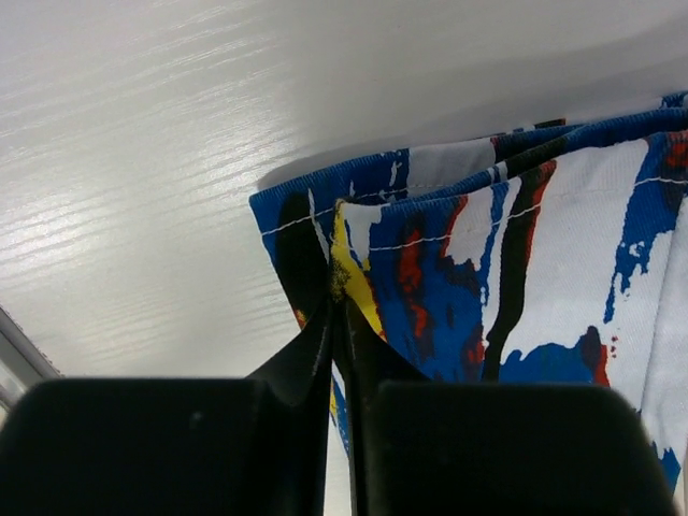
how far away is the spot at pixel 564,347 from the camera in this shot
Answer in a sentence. The camera is 15.9 centimetres from the spot at pixel 564,347.
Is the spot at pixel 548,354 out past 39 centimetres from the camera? nope
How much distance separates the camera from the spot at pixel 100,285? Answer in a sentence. Its depth is about 17.2 centimetres.
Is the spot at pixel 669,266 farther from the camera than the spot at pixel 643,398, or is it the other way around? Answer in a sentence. The spot at pixel 643,398 is further away.
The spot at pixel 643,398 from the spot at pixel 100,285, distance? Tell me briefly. 22.3 centimetres or so.
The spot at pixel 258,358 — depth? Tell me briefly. Around 18.9 centimetres.
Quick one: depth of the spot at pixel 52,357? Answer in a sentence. I'd say 19.3 centimetres.
